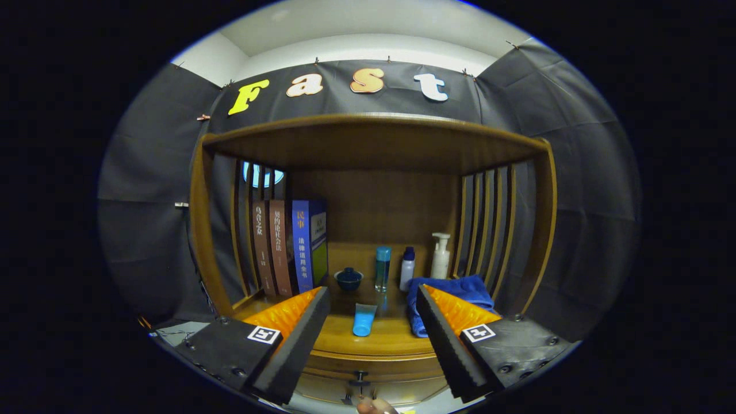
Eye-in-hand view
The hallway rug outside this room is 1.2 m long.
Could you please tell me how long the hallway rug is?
The hallway rug is 1.2 m long.
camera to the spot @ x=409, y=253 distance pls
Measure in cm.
47.3
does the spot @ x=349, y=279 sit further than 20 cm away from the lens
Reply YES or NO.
YES
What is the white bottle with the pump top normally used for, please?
Dispensing liquid, such as soap or lotion
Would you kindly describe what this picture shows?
A gripper with two orange-and-black jaws faces a wooden shelf holding books, bottles, a small dark bowl, a light blue tube and a blue cloth, with colourful letters on the dark backdrop above.
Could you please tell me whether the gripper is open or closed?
The gripper is open.
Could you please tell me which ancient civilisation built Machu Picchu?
The Inca
